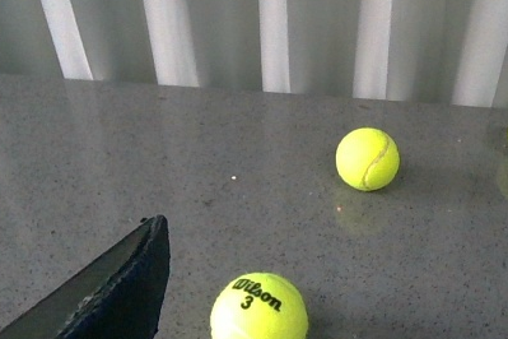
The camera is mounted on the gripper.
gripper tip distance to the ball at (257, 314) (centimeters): 26.1
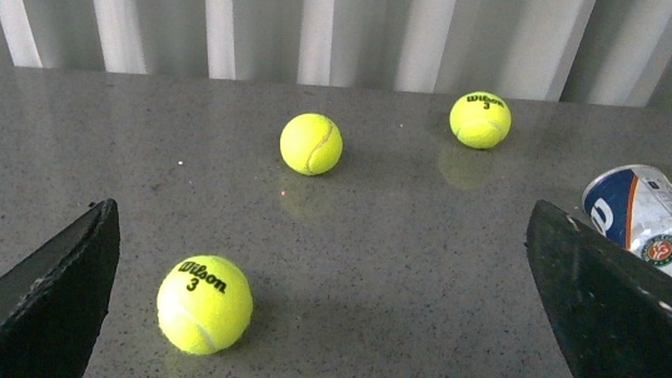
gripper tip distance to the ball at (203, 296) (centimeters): 26.3
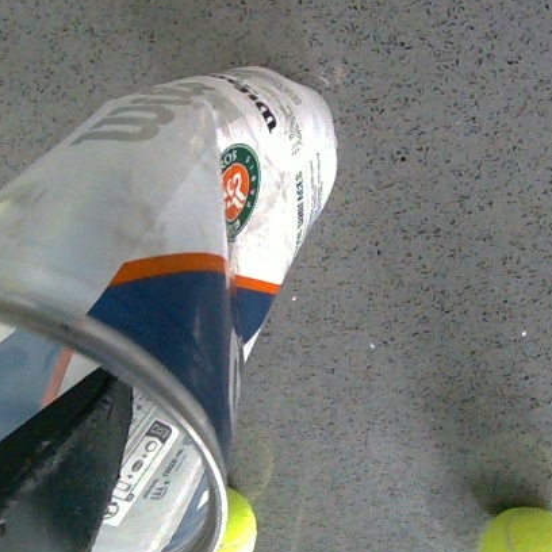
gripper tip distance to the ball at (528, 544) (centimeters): 30.9
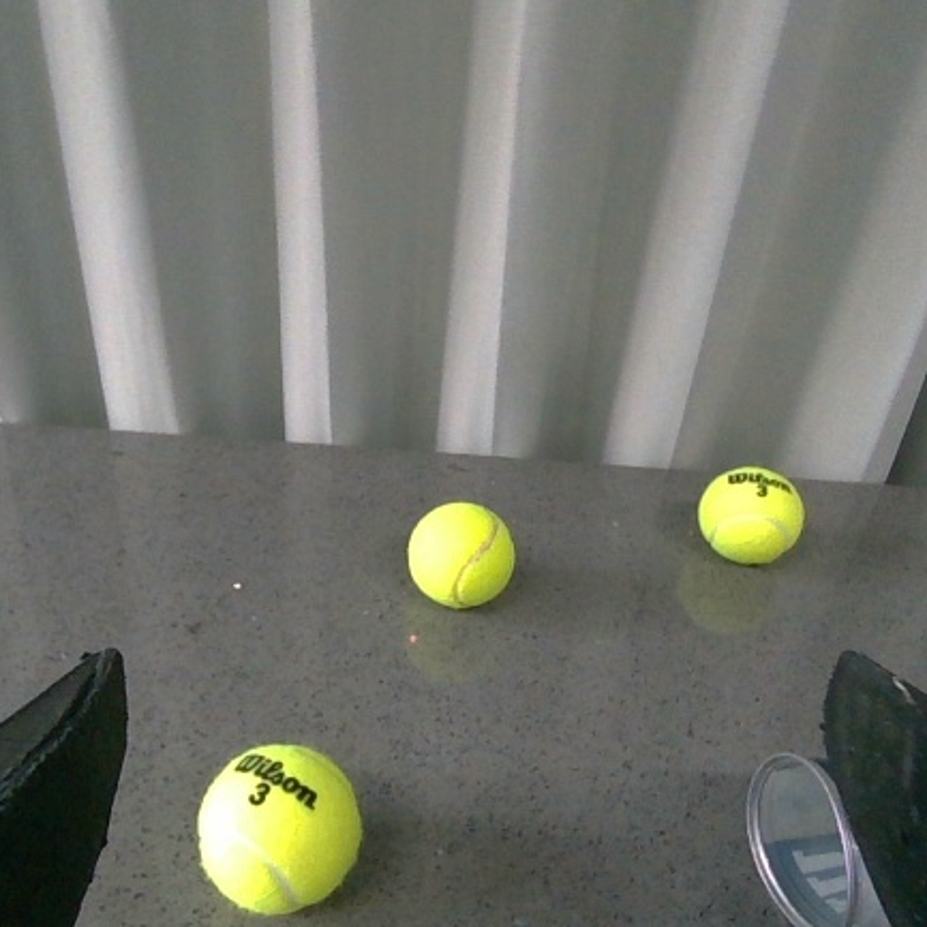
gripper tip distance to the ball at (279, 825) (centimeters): 26.2
